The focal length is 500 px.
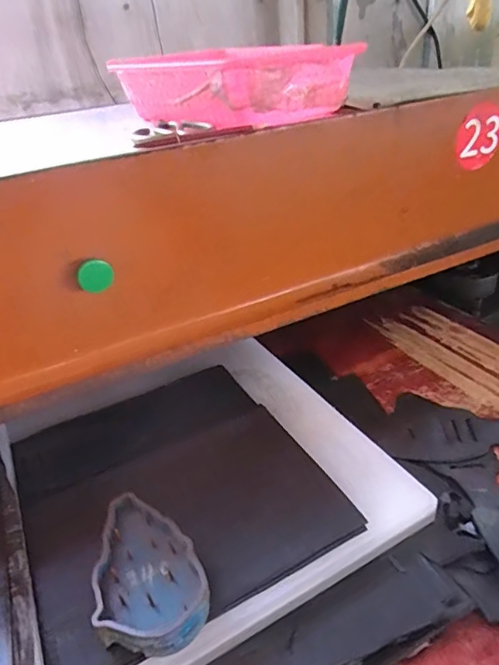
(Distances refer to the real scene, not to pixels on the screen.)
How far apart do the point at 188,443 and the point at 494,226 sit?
2.191 ft

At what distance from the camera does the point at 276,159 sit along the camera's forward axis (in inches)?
24.36

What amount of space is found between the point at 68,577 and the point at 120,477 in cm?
13.2

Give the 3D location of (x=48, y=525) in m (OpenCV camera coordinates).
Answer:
(-0.216, 0.206, 0.532)

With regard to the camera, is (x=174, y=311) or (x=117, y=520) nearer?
(x=117, y=520)

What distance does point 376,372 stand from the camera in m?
0.768

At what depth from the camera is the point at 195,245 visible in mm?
629

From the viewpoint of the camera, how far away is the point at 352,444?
1.923ft

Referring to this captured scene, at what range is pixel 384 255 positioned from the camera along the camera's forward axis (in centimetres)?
77.5

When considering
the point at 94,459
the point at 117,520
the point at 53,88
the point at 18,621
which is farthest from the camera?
the point at 53,88

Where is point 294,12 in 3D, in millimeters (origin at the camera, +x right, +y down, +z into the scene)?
(220, -1578, 2450)

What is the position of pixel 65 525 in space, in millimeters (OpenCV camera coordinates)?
(-197, 206, 532)

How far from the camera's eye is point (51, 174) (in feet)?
1.665

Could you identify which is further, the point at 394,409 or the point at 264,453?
the point at 394,409

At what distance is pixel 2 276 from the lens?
528 mm

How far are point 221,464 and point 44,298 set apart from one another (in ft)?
0.918

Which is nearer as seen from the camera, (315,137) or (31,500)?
(31,500)

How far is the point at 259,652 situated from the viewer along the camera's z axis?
0.439 metres

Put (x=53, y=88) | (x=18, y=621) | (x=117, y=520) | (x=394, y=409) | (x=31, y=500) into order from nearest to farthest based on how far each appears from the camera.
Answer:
(x=18, y=621) < (x=117, y=520) < (x=31, y=500) < (x=394, y=409) < (x=53, y=88)

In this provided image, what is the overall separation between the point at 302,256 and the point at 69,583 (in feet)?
1.602

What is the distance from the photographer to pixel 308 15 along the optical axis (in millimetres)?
2387

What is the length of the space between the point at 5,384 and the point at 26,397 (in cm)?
2.7

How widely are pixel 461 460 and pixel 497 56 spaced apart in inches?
71.69
